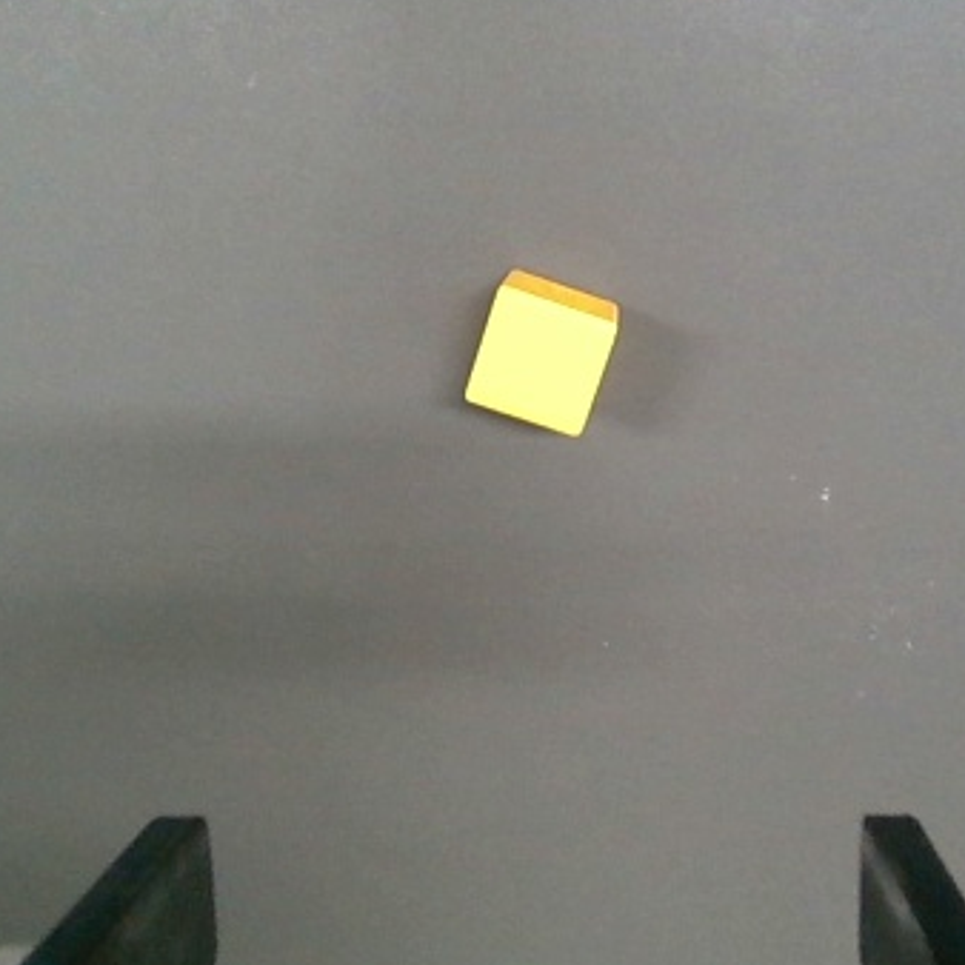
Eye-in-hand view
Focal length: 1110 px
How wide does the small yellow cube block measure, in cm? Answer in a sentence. It measures about 4.9 cm.
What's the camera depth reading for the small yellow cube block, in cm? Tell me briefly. Estimated at 44.4 cm.
